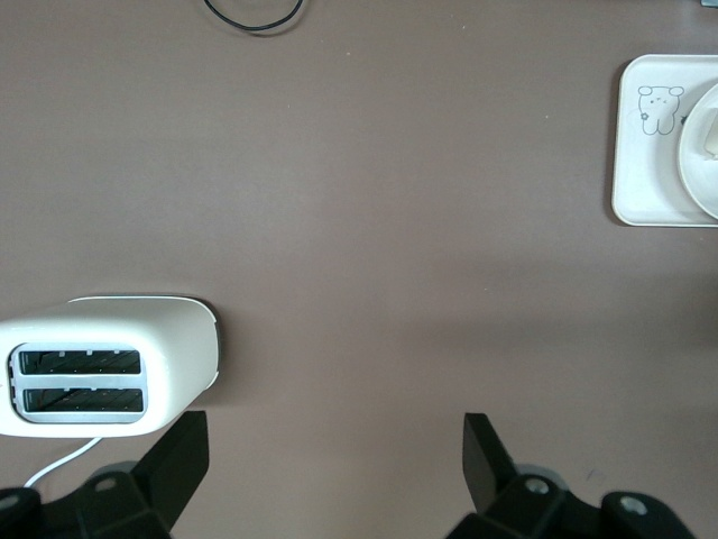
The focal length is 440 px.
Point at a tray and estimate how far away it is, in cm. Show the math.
Position in the image: (652, 197)
Opposite edges: (665, 55), (665, 225)
Size in pixels = 225 − 55 = 170 px
Actual size ≈ 22.4 cm
Depth = focal length × actual size / size in pixels = 440 × 22.4 / 170 = 58.0 cm
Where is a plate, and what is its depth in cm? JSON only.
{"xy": [697, 163], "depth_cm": 58.4}
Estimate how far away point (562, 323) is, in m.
0.609
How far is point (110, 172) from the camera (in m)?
0.591
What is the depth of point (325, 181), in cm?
59.1
